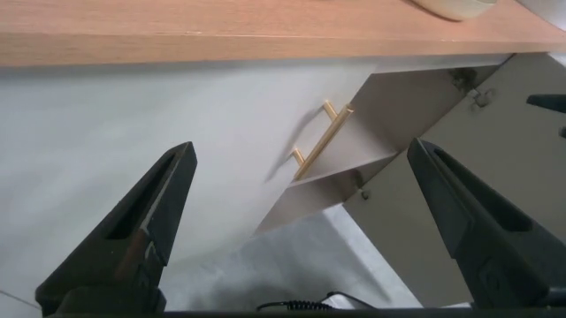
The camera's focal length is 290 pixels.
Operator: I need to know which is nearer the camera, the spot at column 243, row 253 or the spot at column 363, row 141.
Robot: the spot at column 363, row 141
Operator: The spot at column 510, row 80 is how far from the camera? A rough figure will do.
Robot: 511 millimeters
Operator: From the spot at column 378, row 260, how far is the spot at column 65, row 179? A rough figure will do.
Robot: 1020 millimeters
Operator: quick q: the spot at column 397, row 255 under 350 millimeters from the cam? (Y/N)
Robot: N
